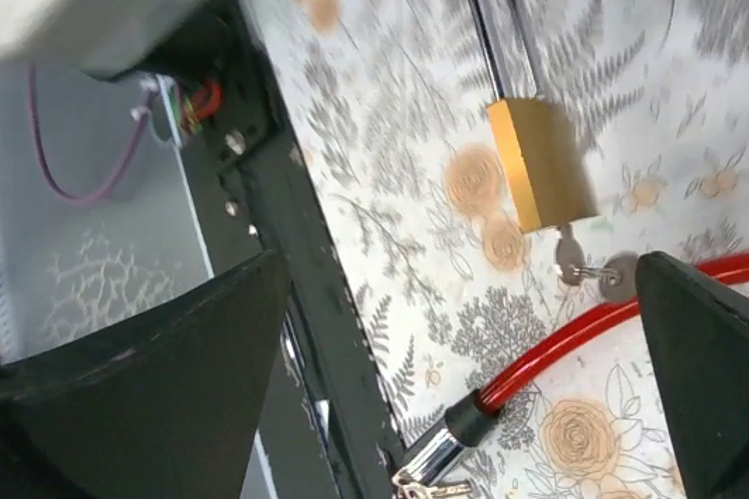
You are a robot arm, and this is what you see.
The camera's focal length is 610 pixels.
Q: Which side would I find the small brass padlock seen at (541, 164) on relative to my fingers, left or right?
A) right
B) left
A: A
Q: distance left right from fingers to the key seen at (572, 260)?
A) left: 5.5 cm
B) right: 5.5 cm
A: B
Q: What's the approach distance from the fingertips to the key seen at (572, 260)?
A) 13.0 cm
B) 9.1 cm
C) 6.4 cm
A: B
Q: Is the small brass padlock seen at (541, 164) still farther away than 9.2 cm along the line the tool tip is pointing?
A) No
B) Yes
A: A
